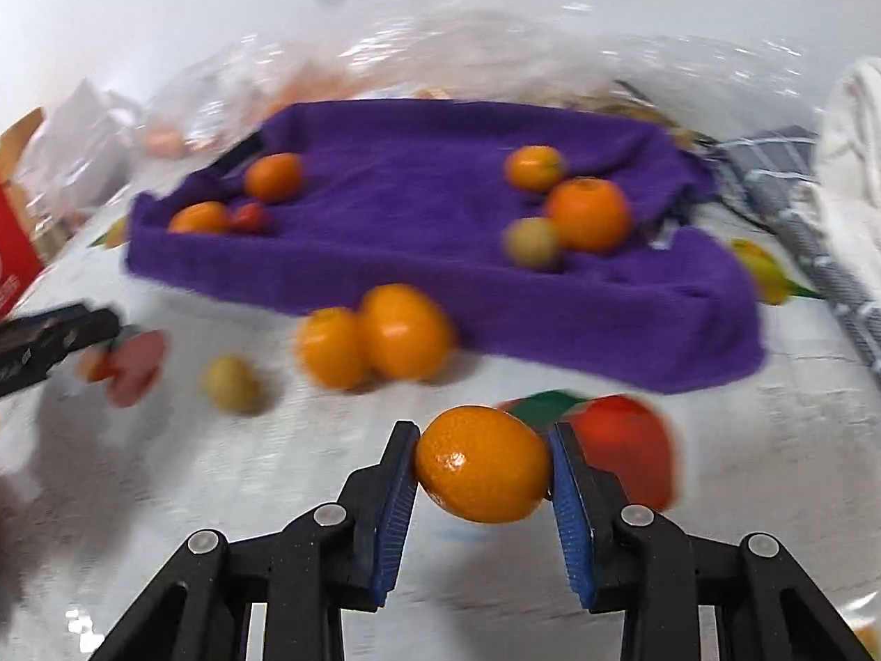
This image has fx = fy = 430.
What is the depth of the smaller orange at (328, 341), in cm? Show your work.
Physical size: about 3.1 cm
Edge pixels: (322, 309), (337, 388)
Size in the image = sqrt((337 - 322)^2 + (388 - 309)^2) = 80 px
Distance from the camera = focal length * physical size / size in the image = 430 * 3.1 / 80 = 16.7 cm
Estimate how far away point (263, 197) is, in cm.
25.8
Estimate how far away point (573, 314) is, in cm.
16.2
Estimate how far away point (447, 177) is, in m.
0.278
